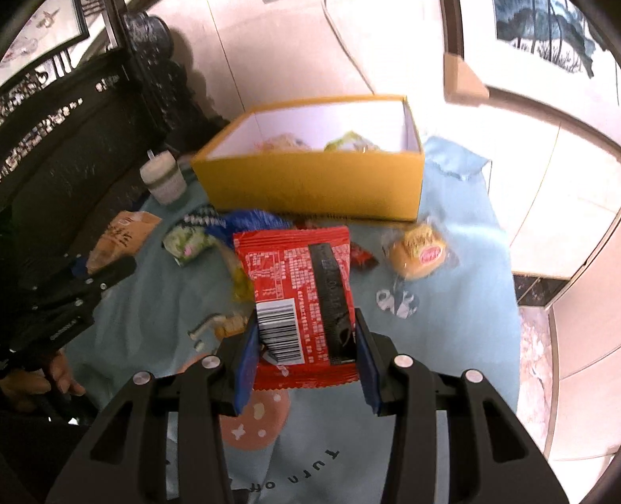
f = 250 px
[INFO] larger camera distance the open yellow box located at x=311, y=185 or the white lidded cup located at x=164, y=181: the white lidded cup
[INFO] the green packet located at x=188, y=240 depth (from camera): 362 mm
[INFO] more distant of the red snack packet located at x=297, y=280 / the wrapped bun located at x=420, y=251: the wrapped bun
